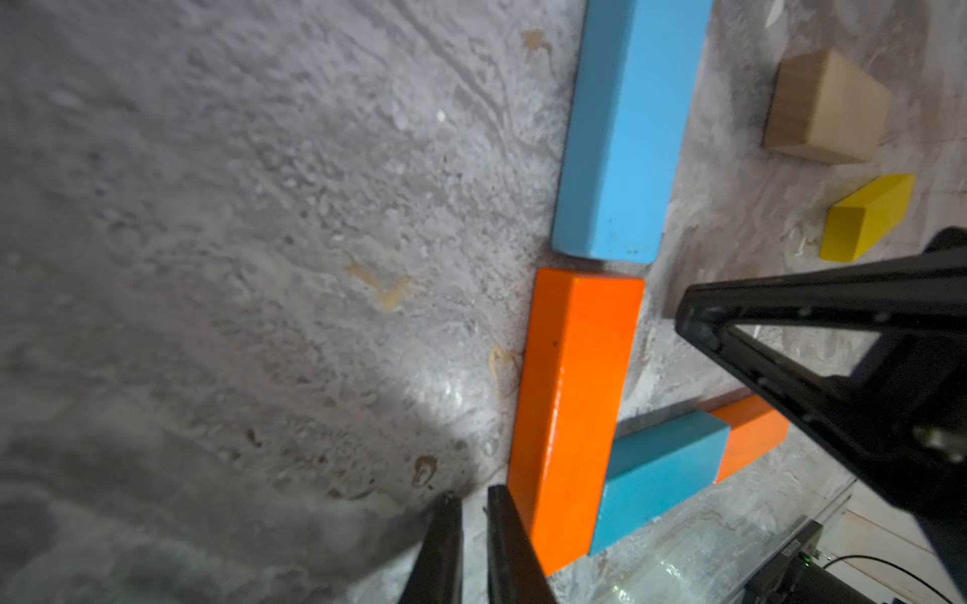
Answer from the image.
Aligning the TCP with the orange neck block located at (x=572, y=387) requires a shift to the right.
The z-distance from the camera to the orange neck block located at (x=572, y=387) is 9cm.
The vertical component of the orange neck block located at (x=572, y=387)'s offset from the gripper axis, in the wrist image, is 3cm up.
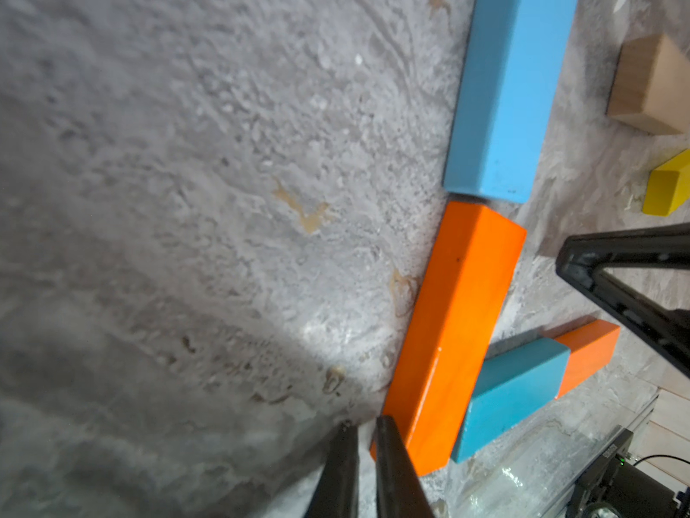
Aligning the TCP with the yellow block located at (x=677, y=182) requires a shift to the right.
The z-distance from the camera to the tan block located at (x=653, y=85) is 13cm.
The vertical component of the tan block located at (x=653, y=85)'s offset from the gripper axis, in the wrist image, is 10cm up.
